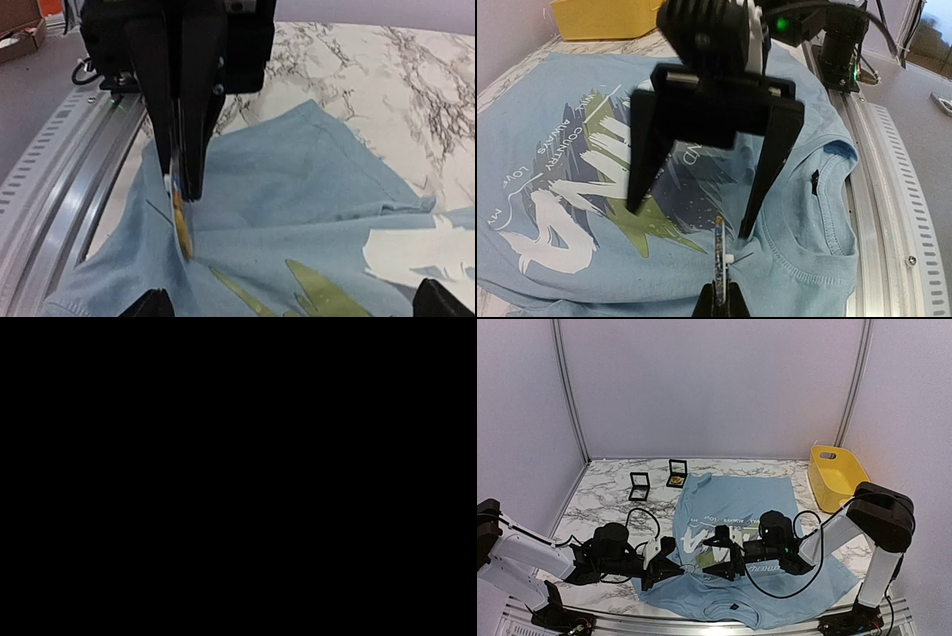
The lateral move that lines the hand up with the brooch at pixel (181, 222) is 0.04 m left.
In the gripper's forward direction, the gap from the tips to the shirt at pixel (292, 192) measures 0.14 m.
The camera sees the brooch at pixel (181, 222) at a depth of 0.11 m.
